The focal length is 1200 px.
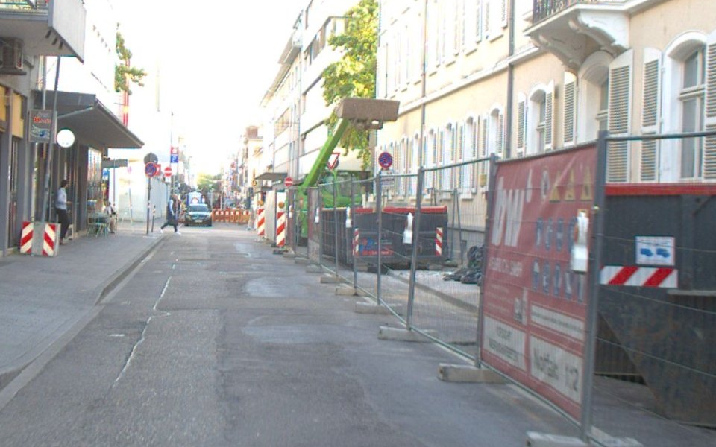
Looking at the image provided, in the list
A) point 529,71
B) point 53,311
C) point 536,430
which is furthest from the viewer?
point 529,71

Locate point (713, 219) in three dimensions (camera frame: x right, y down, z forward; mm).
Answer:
(1858, -24, 6554)

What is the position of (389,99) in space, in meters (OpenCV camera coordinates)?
(1.14, -4.33, 44.20)

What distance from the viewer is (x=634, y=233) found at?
7.53 metres

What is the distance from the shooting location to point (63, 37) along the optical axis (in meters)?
23.4

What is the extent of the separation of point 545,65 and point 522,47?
1877 millimetres

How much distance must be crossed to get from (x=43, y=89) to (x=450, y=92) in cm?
1311

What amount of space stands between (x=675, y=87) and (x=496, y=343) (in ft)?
32.8

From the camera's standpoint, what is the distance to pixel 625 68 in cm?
2134

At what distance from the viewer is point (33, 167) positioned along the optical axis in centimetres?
2927

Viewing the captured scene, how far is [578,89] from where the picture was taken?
23.9m

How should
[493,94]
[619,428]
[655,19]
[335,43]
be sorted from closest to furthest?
[619,428] < [655,19] < [493,94] < [335,43]

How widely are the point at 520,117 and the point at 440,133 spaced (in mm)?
10055

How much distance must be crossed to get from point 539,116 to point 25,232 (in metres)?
12.2

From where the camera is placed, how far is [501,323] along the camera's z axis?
10.7m

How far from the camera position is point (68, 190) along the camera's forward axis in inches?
1350

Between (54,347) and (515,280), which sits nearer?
(515,280)

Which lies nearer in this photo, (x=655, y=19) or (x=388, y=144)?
(x=655, y=19)

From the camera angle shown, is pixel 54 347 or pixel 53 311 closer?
pixel 54 347

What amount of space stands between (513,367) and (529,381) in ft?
2.01

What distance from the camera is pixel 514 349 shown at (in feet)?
33.6

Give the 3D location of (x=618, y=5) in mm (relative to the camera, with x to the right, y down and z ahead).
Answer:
(4452, -3582, 21174)

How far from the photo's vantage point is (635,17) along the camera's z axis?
69.4ft
